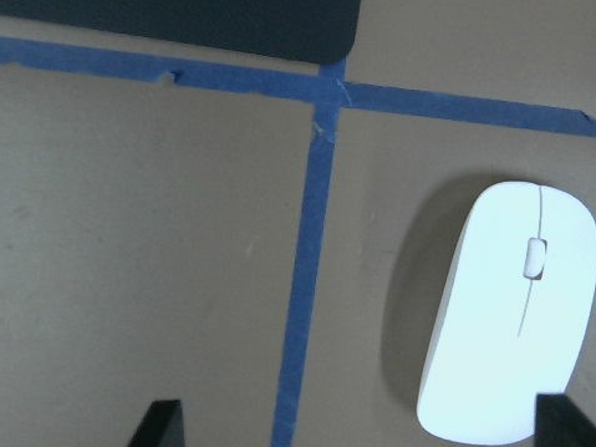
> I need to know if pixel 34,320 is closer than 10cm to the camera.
nope
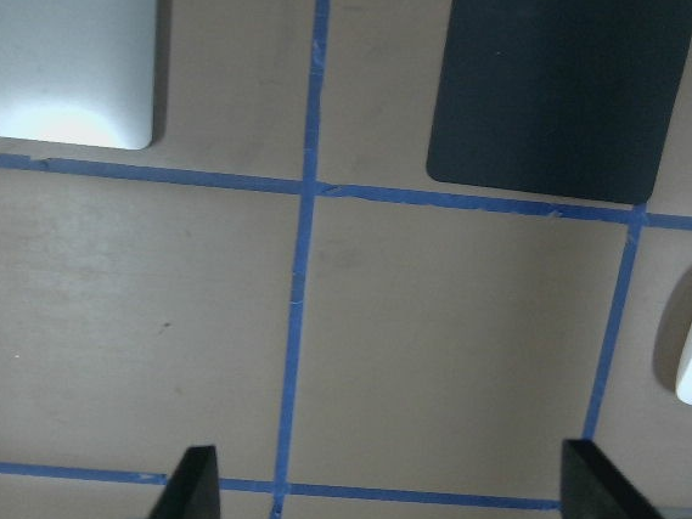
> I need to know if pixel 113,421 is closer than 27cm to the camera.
nope
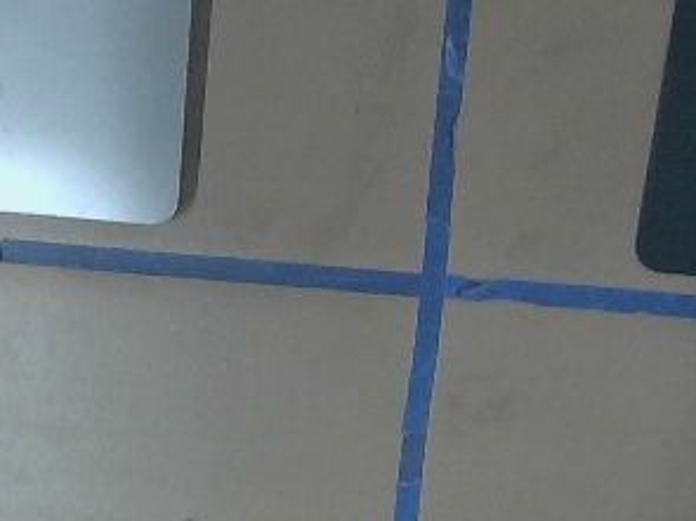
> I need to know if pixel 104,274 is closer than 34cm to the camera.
nope
